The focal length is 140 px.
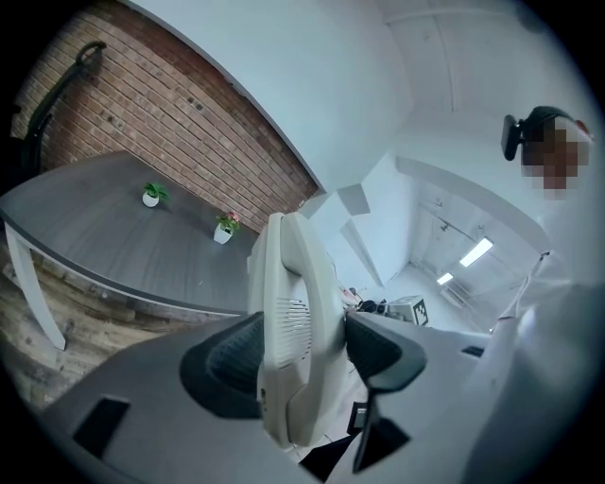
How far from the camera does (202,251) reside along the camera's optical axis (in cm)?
47.1

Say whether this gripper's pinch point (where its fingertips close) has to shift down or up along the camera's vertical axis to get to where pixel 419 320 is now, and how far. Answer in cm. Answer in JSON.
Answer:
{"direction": "down", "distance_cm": 9.2}

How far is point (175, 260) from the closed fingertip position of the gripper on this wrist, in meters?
0.450

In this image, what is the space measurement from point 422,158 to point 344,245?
141.6 cm

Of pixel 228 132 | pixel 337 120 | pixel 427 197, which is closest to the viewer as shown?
pixel 228 132

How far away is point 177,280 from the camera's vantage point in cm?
29.8

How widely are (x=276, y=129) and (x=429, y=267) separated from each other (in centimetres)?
558.4

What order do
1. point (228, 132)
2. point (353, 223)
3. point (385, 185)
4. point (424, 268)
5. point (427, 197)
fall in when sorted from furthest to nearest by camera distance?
point (424, 268), point (427, 197), point (353, 223), point (385, 185), point (228, 132)

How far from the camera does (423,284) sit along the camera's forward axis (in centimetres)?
402.7

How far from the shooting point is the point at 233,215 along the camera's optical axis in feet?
2.002

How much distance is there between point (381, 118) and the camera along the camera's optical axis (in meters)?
0.983

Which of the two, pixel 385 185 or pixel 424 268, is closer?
pixel 385 185

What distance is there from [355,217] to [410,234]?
2.733 m

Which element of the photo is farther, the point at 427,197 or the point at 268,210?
the point at 427,197

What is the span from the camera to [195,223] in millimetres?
561

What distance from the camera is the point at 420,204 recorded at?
2.439 meters

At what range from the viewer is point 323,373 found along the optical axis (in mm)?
67

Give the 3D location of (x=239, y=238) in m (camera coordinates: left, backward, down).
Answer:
(0.389, -0.827, -0.018)

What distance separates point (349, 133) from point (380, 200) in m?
0.685

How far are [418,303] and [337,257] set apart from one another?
1890 millimetres

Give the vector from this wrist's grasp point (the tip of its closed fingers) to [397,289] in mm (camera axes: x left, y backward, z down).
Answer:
(-3412, -4373, 1698)

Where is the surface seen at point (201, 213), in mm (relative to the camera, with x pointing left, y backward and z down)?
(565, -688, -159)

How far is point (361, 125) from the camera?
0.946m

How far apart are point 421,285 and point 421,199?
3.442m

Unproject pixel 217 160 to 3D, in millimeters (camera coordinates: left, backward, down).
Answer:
(545, -757, -521)

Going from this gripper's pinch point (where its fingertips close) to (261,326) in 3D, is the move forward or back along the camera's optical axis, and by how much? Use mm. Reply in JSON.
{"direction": "back", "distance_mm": 27}

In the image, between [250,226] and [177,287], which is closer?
[177,287]
